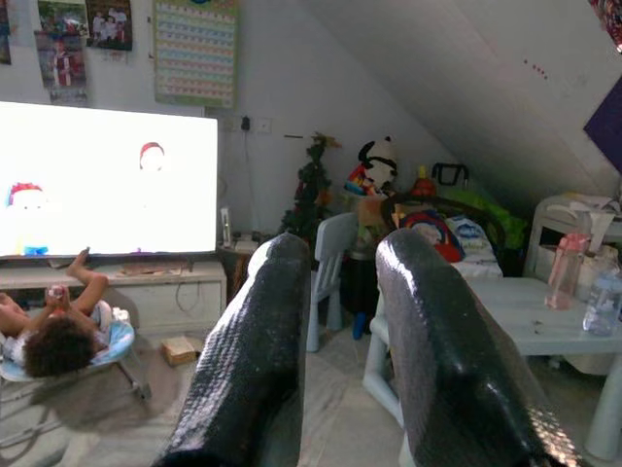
Q: In terms of distance from the camera, does pixel (401, 372) exceed pixel (614, 291)? Answer yes or no.
A: no
Q: Give the depth of pixel (37, 338) relative to the camera. Roughly is fine. Answer in a sentence.
A: The camera is 1003 millimetres from pixel (37, 338).
Q: Looking at this photo, what's the depth of pixel (279, 309)? Roughly is fine. Tell me briefly.
A: Estimated at 67 millimetres.
Q: What is the direct line distance between pixel (85, 448) and pixel (295, 451)? Roughly is fine. Answer in a sentence.
A: My estimate is 1345 millimetres.
Q: How far away does pixel (85, 448) sit from the point where this was shot? Roughly is fine. Answer in a sentence.
A: Pixel (85, 448) sits about 1108 millimetres away.
Q: Quick one: depth of pixel (295, 451)? Roughly is fine. Answer in a sentence.
A: It's about 70 millimetres away.
